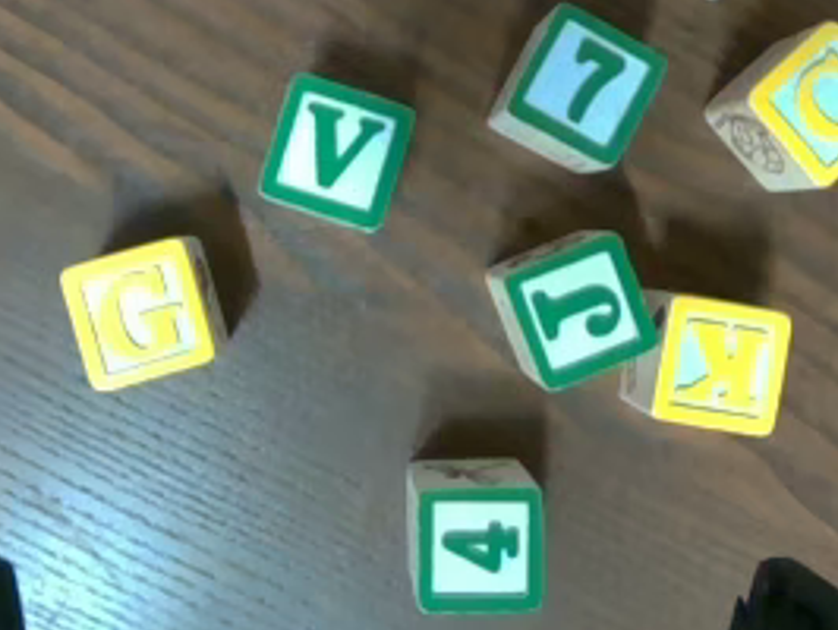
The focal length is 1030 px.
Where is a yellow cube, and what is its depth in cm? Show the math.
Pixel: (137, 291)
Edge pixels: (77, 332), (213, 293)
Size in pixels = √((213 - 77)² + (332 - 293)²) = 141 px
Actual size ≈ 3.3 cm
Depth = focal length × actual size / size in pixels = 1030 × 3.3 / 141 = 24.1 cm
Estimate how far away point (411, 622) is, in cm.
27.4
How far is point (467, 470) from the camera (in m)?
0.259
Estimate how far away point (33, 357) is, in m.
0.268
